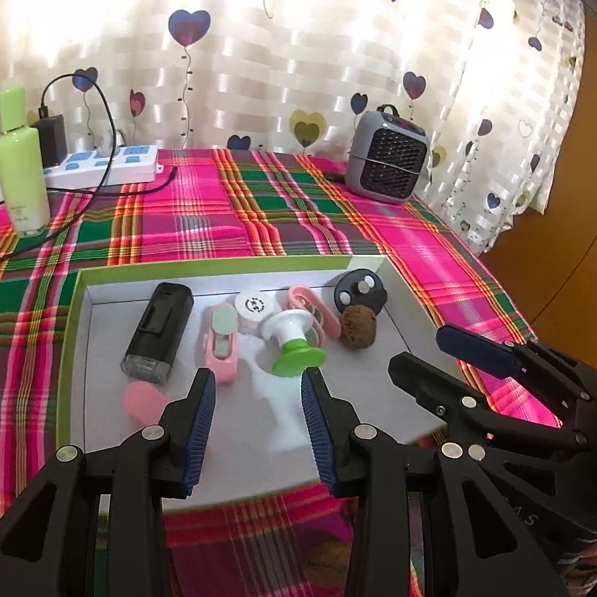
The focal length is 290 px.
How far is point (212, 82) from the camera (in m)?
0.362
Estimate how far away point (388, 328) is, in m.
0.224
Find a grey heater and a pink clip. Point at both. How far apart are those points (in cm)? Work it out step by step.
Grey heater: pixel (389, 151), depth ≈ 33.5 cm
Pink clip: pixel (301, 296), depth ≈ 21.1 cm
Difference in the image plane ≈ 24.9 cm
Depth difference = 33.5 - 21.1 = 12.4 cm
Total distance = √(difference in the image plane² + depth difference²) = √(24.9² + 12.4²) = 27.8 cm
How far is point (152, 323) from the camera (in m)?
0.165
